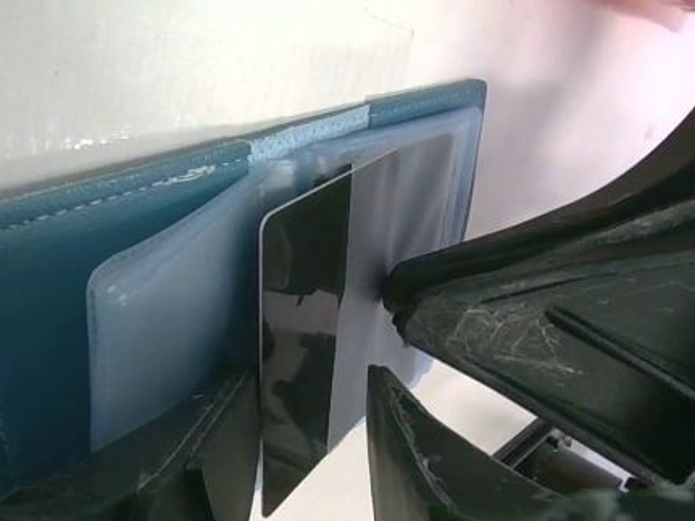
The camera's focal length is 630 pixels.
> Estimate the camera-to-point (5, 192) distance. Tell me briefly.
The z-distance from the camera to point (5, 192) is 3.6 inches.
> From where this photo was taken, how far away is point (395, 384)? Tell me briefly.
Measured from the camera, point (395, 384) is 4.8 inches away.
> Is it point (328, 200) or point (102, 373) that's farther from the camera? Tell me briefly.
Between point (328, 200) and point (102, 373), the object deeper in the scene is point (328, 200).
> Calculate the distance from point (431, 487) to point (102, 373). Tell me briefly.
The real-world distance between point (431, 487) and point (102, 373) is approximately 2.2 inches.
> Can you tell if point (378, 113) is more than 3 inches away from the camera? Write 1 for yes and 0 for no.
1
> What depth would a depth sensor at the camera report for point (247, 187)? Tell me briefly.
Point (247, 187) lies at roughly 4.7 inches from the camera.
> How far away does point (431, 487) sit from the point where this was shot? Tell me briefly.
In camera coordinates, point (431, 487) has a depth of 2.9 inches.
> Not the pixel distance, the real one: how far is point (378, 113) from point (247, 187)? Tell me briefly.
The direct distance between point (378, 113) and point (247, 187) works out to 2.0 inches.
